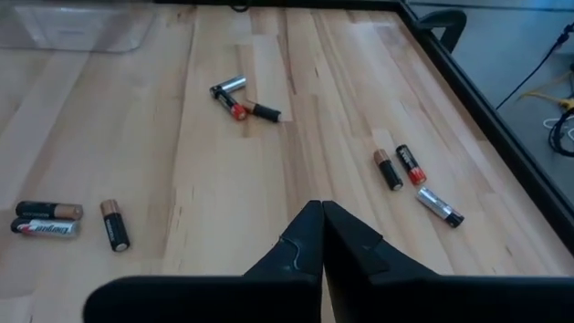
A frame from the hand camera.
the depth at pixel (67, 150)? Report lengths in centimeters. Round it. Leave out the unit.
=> 31
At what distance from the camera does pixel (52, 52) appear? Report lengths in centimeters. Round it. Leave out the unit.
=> 42
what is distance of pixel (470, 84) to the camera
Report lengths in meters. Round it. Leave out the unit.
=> 0.42
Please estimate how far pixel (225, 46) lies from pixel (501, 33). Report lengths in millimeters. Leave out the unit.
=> 2844
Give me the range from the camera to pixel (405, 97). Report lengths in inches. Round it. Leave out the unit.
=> 16
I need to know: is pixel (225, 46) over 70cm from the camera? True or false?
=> false
